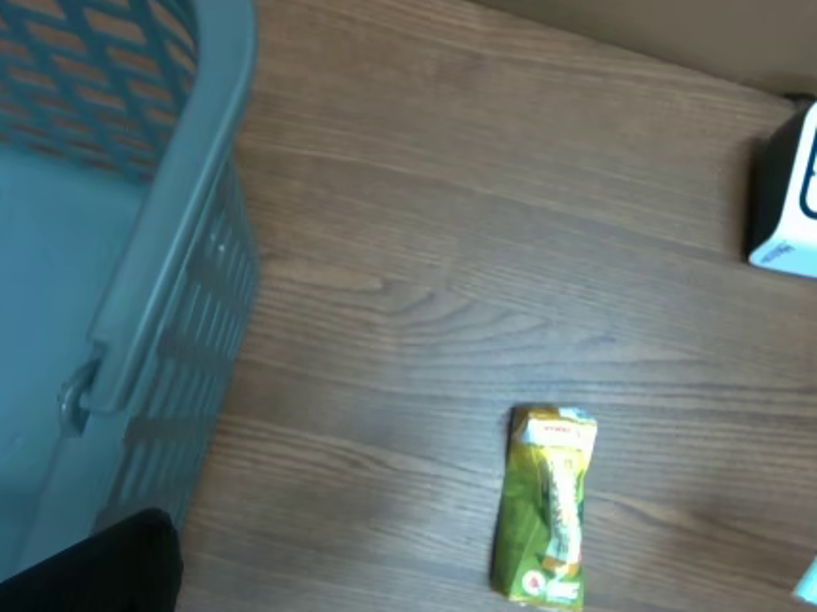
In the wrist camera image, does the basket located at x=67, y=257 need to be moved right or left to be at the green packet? right
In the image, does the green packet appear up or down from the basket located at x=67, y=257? down
